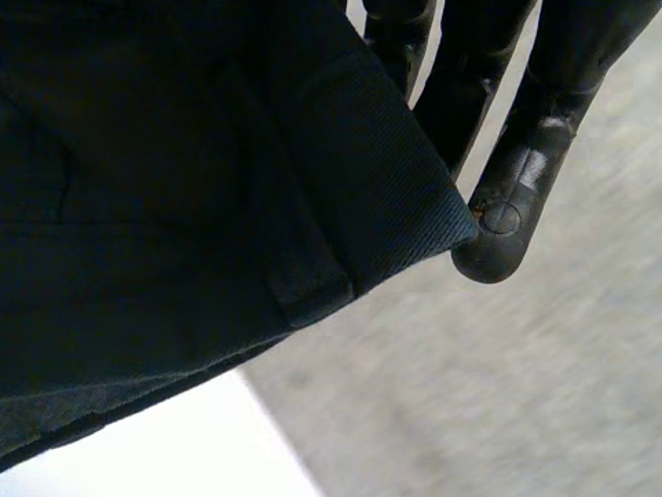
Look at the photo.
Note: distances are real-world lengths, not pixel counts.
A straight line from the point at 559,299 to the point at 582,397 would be 11.7 cm long.
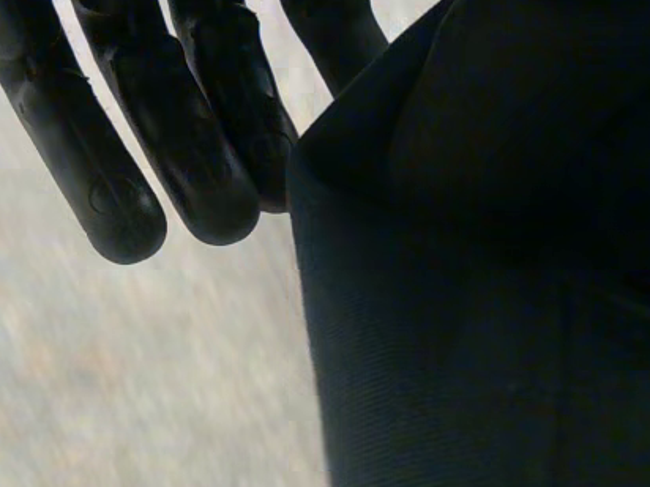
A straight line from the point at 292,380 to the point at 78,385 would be 25.1 cm long.
